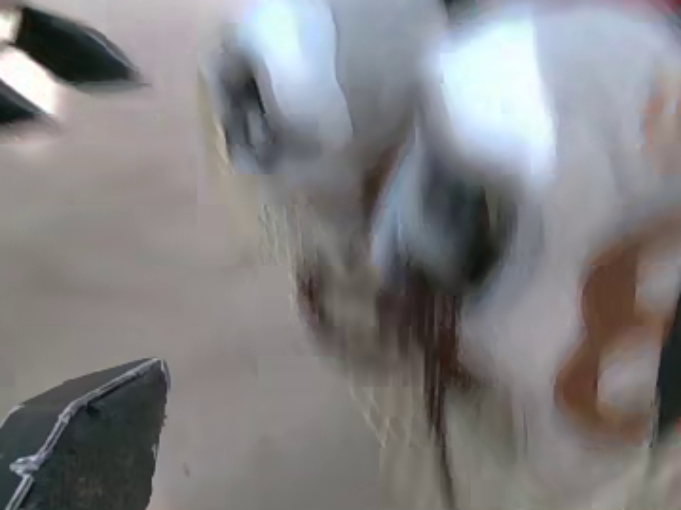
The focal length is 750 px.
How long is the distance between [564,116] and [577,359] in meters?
0.052

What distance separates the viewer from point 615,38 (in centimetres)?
14.5

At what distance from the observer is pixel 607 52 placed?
0.144 metres

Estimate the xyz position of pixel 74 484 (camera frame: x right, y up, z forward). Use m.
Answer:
(-0.027, -0.023, 0.075)

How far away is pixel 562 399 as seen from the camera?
158mm

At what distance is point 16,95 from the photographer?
32.8 cm

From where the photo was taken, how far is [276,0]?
0.207 m

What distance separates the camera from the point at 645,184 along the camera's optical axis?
0.474ft

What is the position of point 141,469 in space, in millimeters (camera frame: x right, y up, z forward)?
(-25, -27, 93)

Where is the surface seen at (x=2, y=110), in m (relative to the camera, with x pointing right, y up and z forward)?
(-0.144, 0.061, 0.326)

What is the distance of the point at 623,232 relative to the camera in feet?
0.481

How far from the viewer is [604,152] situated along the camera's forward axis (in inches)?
5.53

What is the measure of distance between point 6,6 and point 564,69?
30.0cm

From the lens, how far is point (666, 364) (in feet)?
0.525
